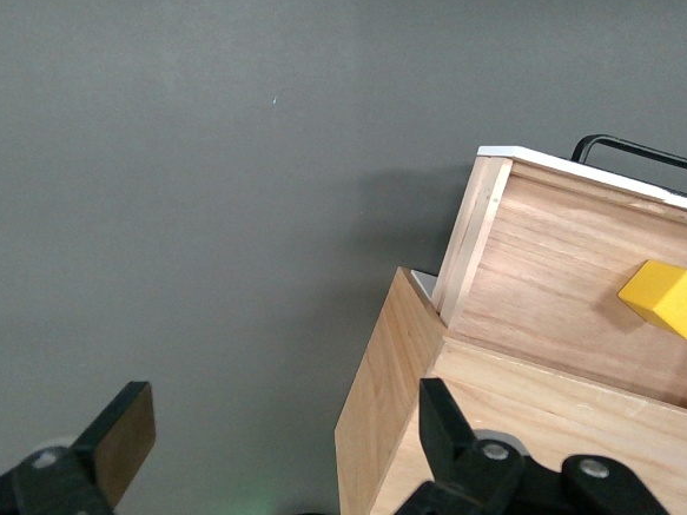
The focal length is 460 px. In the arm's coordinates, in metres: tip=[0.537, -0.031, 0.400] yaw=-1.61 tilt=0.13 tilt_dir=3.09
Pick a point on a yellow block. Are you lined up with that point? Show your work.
Yellow block: pixel (658, 291)
Spot straight below the gripper: (309, 215)
Gap right in the image ≈ 0.325 m
Gap up in the image ≈ -0.048 m
Image right, in the arm's axes = (cos(yaw), sin(yaw)) = (cos(-1.61), sin(-1.61)) = (-0.039, -0.999)
Image up, in the arm's axes = (-sin(yaw), cos(yaw)) = (0.999, -0.039)
Move = gap right * image right + gap up * image up = 0.325 * (-0.039, -0.999) + (-0.048) * (0.999, -0.039) = (-0.061, -0.323) m
Target = tip + move = (0.537, -0.031) + (-0.061, -0.323) = (0.476, -0.354) m
Distance to move = sqrt((-0.061)^2 + (-0.323)^2) = 0.329 m
Lined up (within 0.02 m)? 0.329 >= 0.02, so no
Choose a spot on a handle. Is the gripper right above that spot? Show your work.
Handle: pixel (587, 143)
Spot straight below the gripper: (309, 215)
Gap right in the image ≈ 0.252 m
Gap up in the image ≈ 0.087 m
Image right, in the arm's axes = (cos(yaw), sin(yaw)) = (cos(-1.61), sin(-1.61)) = (-0.039, -0.999)
Image up, in the arm's axes = (-sin(yaw), cos(yaw)) = (0.999, -0.039)
Move = gap right * image right + gap up * image up = 0.252 * (-0.039, -0.999) + 0.087 * (0.999, -0.039) = (0.077, -0.255) m
Target = tip + move = (0.537, -0.031) + (0.077, -0.255) = (0.614, -0.286) m
Distance to move = sqrt(0.077^2 + (-0.255)^2) = 0.266 m
Lined up (within 0.02 m)? 0.266 >= 0.02, so no
